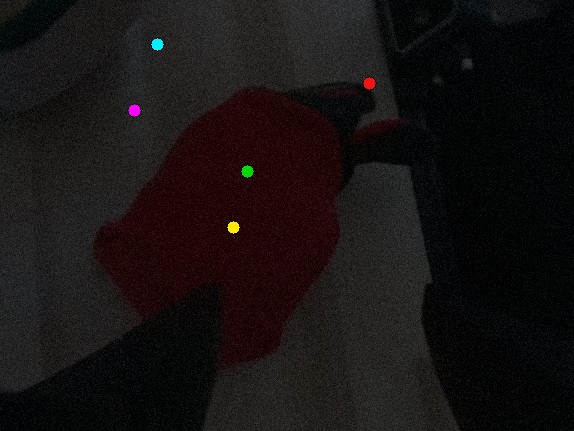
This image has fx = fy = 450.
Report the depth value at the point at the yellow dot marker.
About 5.8 inches.
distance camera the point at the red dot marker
Maybe 10.0 inches.
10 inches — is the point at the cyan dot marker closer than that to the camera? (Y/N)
Y
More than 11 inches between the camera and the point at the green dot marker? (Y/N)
N
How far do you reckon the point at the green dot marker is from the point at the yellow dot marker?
That's roughly 0.8 inches.
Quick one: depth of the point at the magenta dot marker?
Estimated at 7.4 inches.
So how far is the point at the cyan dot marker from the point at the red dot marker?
It's about 4.7 inches.
